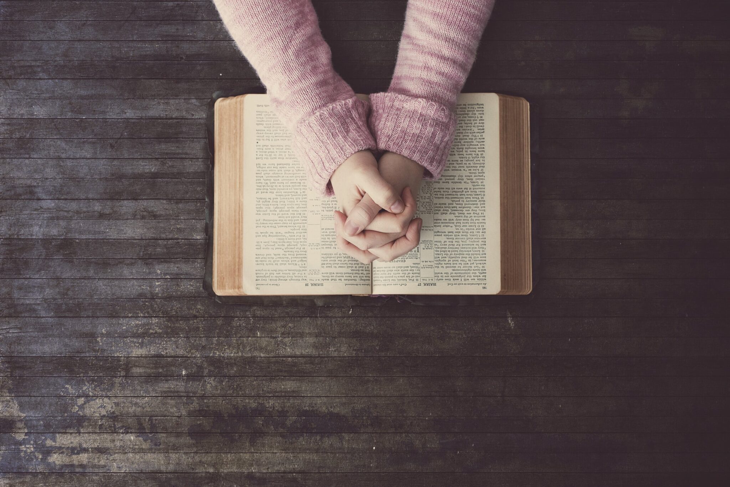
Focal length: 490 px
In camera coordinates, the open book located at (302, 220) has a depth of 49 cm.
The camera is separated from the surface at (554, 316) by 51 cm.
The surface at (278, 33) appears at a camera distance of 44 cm.
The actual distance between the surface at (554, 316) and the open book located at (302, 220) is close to 28 cm.
